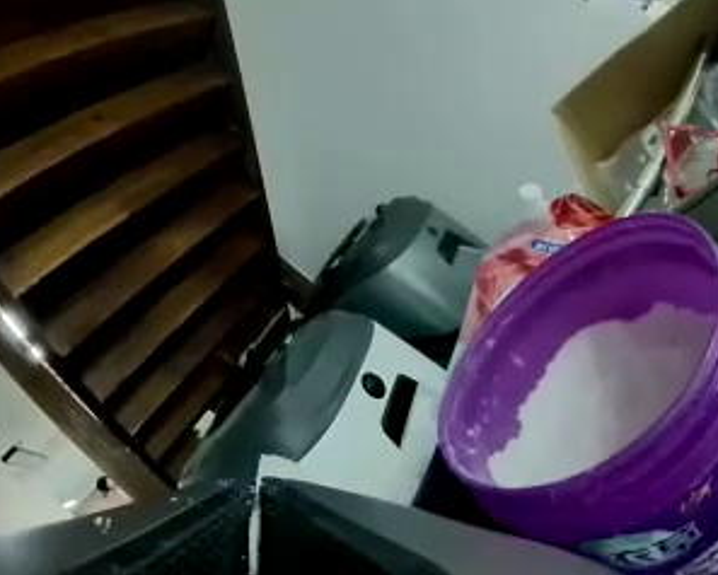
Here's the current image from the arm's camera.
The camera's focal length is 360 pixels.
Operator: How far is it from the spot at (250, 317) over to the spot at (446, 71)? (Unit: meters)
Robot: approximately 1.482m
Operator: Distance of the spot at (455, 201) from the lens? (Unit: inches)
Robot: approximately 57.6in
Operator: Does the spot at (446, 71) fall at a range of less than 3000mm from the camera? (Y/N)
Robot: Y
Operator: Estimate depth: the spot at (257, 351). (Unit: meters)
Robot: approximately 0.663m
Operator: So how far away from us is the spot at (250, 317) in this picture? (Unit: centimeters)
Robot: approximately 192.9cm
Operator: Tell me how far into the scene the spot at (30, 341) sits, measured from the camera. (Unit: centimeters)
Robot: approximately 82.4cm
